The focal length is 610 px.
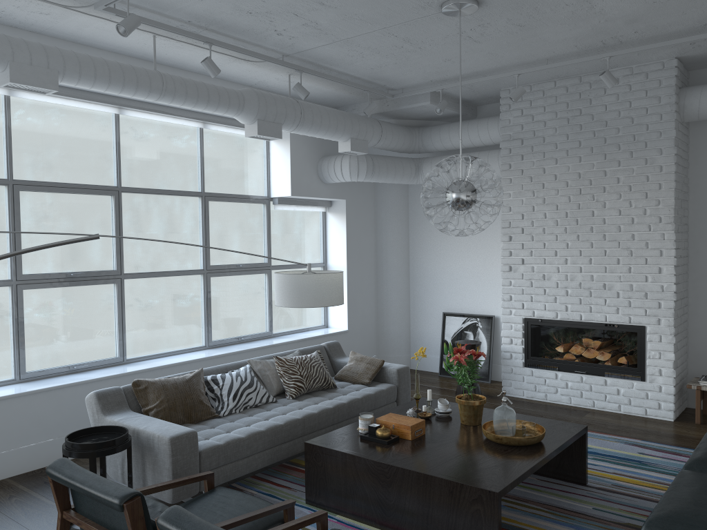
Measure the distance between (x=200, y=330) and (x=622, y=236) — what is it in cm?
2058

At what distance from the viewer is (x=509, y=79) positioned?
6.02 meters

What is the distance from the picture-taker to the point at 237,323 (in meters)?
26.4

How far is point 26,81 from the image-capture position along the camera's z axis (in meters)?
3.80

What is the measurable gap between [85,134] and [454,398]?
19131 millimetres

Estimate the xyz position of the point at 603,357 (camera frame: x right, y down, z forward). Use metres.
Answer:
(2.38, 0.88, 5.85)

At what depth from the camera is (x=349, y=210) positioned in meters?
7.40

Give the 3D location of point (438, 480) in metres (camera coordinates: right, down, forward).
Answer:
(0.45, 1.14, 3.23)

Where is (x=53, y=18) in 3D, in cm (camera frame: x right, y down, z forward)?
(-207, -170, 422)

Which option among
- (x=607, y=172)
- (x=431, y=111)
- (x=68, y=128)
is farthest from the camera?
(x=68, y=128)

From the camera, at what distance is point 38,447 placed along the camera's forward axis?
4542mm

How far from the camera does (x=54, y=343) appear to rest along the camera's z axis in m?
18.8

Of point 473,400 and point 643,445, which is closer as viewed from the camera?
point 473,400

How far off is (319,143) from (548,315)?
123 inches

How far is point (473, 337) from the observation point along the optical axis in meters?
7.24

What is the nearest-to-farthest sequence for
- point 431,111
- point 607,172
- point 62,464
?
point 62,464 < point 607,172 < point 431,111

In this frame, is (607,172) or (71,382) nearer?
(71,382)

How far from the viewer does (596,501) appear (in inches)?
150

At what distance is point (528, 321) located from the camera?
6.28 m

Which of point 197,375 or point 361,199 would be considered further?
point 361,199

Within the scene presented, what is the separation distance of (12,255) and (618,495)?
3.88 meters

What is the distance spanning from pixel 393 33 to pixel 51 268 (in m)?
17.3

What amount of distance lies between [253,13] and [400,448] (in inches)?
119
